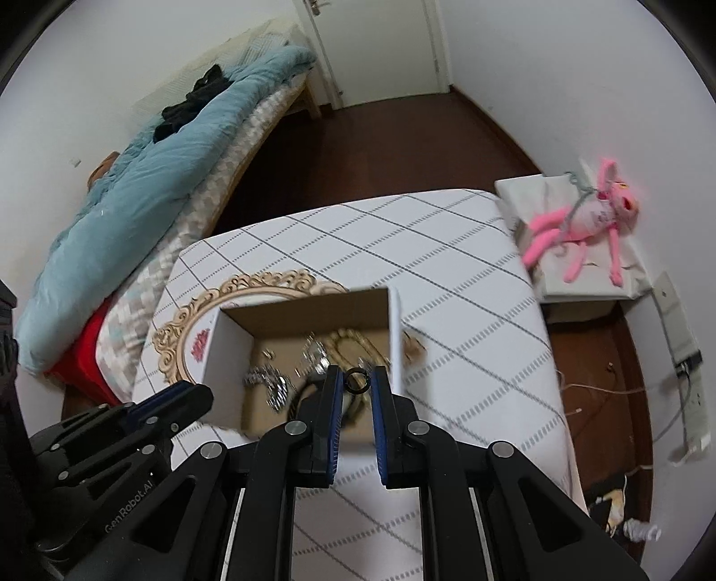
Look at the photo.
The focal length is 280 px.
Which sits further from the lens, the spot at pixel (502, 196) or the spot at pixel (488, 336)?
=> spot at pixel (502, 196)
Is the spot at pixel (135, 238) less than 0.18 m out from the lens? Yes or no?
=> No
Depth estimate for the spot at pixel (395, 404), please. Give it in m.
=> 0.089
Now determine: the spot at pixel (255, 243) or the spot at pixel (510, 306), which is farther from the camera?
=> spot at pixel (255, 243)
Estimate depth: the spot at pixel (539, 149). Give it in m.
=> 0.801
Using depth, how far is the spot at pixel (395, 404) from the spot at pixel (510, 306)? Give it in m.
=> 0.227
